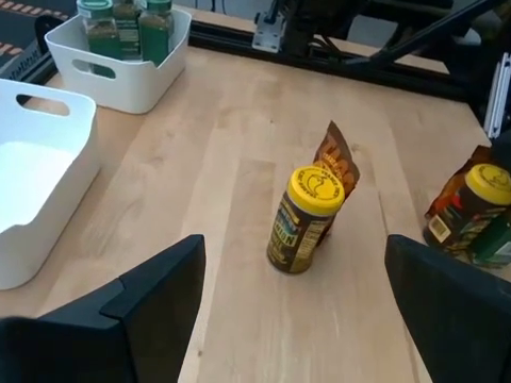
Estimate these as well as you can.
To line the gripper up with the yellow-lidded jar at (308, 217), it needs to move 2.7 cm to the right.
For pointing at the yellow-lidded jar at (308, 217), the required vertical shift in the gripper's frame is down.
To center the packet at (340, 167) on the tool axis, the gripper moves 6.1 cm to the right and 3.0 cm down.
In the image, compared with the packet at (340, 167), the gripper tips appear lower.
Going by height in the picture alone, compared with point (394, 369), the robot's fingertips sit higher.
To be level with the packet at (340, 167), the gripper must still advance 21.4 cm.
